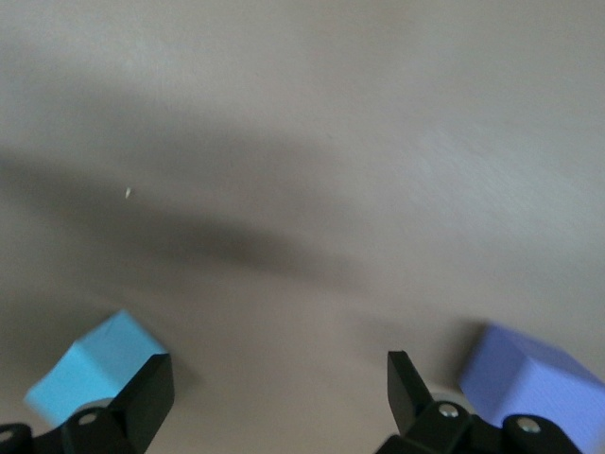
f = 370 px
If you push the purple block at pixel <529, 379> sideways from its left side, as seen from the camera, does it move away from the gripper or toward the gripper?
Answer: Away from the gripper.
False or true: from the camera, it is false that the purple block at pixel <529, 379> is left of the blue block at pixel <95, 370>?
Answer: True.
